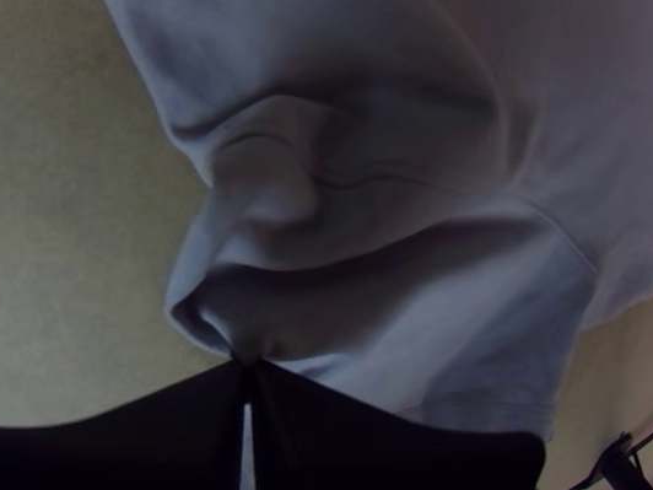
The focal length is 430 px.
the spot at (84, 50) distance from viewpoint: 11 centimeters
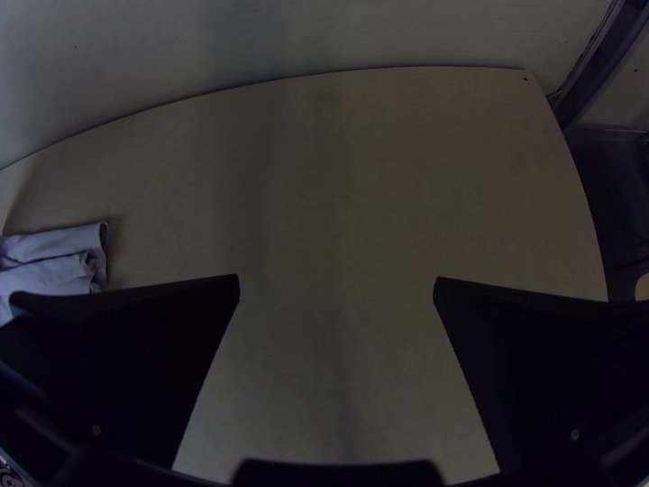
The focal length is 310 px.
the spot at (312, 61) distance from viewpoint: 35 centimeters
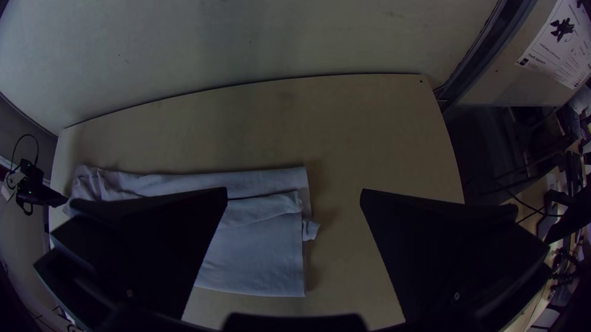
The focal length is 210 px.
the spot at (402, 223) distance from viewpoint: 7 centimeters
